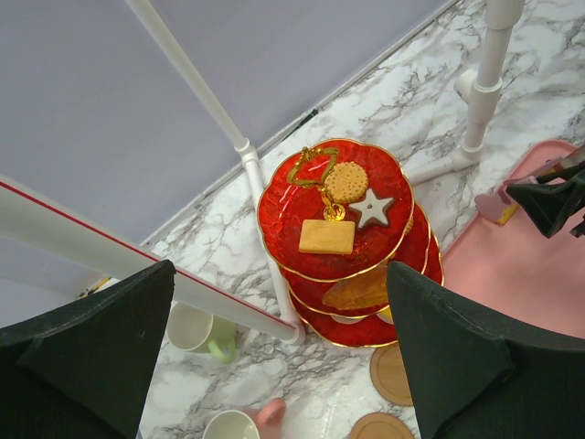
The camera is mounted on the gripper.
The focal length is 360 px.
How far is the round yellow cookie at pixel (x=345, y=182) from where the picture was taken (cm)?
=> about 38.5 cm
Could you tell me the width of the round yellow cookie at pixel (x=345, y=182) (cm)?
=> about 4.3 cm
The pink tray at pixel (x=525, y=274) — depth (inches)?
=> about 19.7 in
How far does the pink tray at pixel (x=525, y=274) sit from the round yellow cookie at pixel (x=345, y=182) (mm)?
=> about 315 mm
